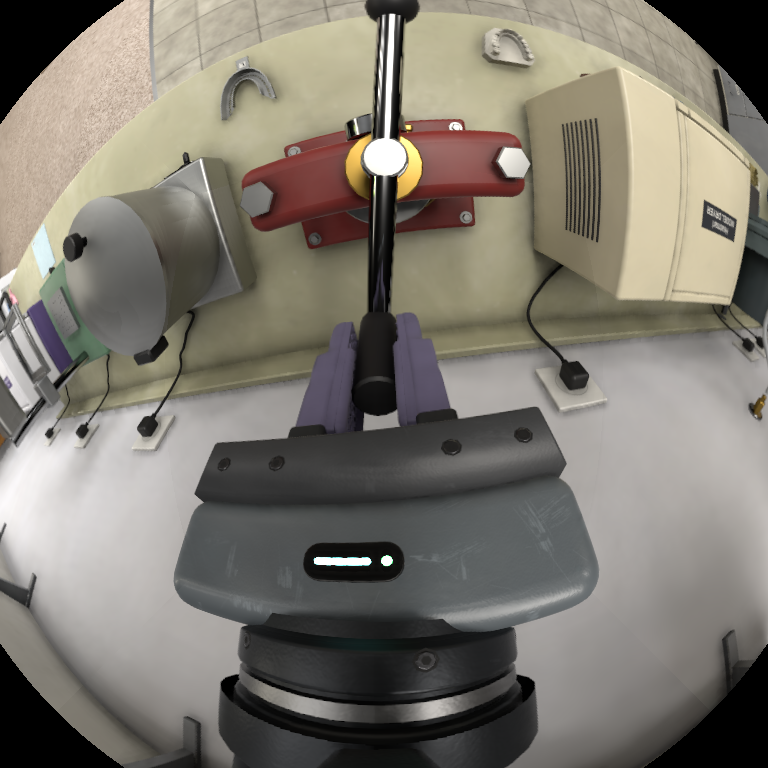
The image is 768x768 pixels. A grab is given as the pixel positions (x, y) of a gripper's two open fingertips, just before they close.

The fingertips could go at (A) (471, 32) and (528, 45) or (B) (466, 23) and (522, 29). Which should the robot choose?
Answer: A

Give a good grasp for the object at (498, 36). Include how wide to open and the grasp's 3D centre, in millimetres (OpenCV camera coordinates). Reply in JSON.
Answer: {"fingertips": [[482, 31], [532, 69]], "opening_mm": 90, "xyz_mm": [174, -466, 151]}

